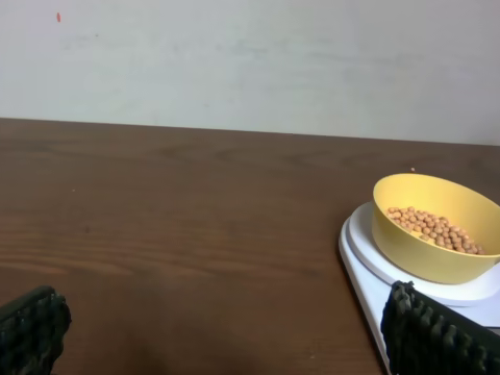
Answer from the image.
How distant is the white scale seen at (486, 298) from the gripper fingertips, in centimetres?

29.4

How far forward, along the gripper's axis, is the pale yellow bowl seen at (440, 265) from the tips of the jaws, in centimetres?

14.1

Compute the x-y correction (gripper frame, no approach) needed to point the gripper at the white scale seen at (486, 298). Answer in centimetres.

right 21.8 and down 13.6

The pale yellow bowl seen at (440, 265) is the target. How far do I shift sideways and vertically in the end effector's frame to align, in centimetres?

right 16.7 and down 9.9

